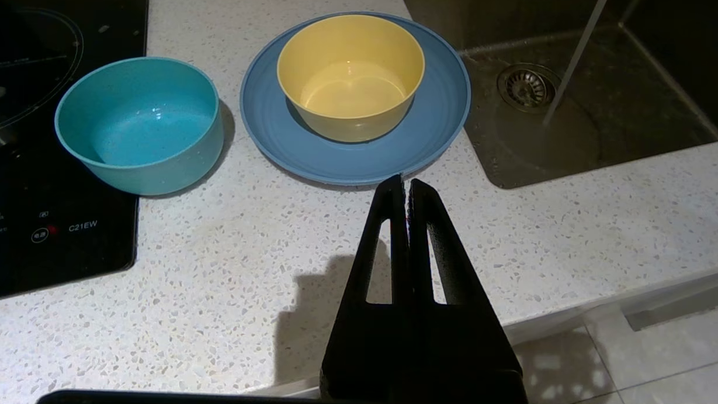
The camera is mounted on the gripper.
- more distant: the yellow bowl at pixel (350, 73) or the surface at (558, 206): the yellow bowl at pixel (350, 73)
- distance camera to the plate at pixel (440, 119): 13.5 in
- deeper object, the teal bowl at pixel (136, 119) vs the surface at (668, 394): the surface at (668, 394)
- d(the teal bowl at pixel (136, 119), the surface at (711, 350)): 51.0 in
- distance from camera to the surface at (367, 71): 14.9 in
